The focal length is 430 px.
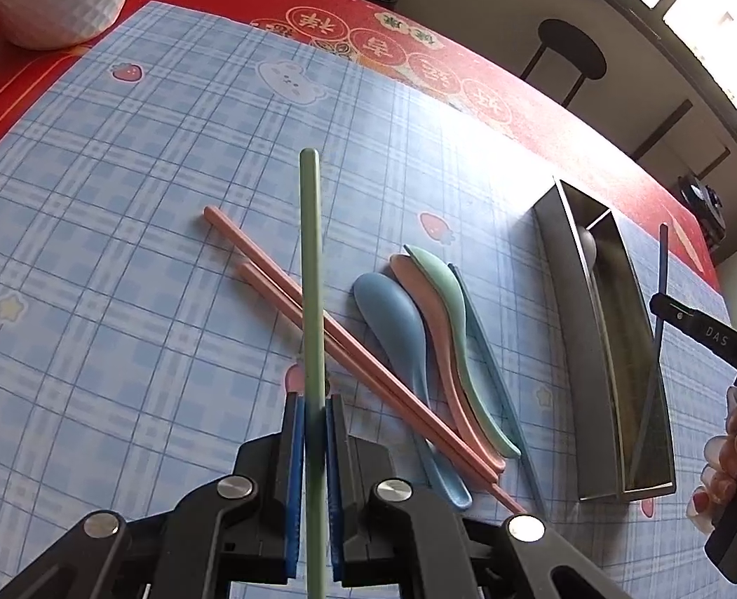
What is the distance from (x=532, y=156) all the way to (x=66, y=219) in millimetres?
452

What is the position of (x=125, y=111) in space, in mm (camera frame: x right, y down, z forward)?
(-165, -132, 245)

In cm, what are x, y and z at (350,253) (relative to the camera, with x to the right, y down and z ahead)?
(-1.1, -2.9, 26.8)

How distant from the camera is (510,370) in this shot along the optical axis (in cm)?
28.2

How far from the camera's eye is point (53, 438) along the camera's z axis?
0.486 feet

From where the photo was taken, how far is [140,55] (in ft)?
0.906

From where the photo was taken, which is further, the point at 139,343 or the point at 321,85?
the point at 321,85

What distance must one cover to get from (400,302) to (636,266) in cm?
37.5

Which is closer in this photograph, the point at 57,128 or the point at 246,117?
the point at 57,128

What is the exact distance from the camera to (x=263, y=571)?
0.210 feet

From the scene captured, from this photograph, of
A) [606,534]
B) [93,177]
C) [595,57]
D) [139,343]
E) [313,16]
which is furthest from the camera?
[595,57]

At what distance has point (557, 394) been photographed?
0.960 ft

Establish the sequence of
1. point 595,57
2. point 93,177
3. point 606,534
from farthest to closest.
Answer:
point 595,57 > point 606,534 > point 93,177

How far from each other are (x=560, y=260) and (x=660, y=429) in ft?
0.552

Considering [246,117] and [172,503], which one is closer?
[172,503]

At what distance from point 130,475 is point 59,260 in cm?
11.8

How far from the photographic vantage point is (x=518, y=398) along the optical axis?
27.4 cm

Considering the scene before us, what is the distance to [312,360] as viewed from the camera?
122mm

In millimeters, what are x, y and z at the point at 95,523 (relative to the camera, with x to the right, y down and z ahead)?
(-48, 42, 59)

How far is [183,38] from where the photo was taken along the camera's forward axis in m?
0.306

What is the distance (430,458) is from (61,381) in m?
0.190

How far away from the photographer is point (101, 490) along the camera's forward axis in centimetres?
14.9

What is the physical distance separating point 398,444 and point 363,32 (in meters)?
0.440
